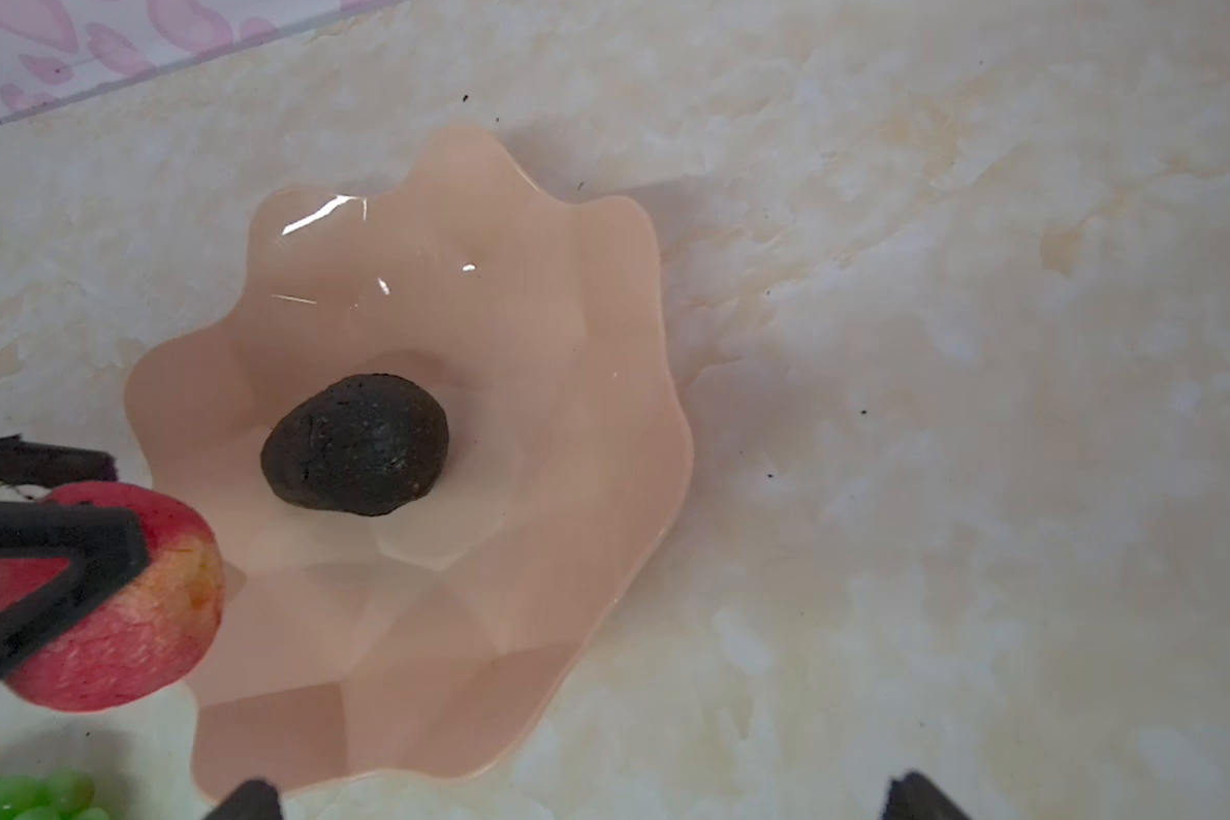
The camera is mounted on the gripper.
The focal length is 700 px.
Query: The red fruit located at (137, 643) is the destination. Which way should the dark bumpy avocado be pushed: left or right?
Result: left
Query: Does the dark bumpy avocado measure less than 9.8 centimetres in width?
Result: Yes.
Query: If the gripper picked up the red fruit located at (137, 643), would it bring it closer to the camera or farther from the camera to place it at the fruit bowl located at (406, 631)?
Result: farther
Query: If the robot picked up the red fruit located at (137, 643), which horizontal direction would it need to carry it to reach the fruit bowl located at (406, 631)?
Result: right
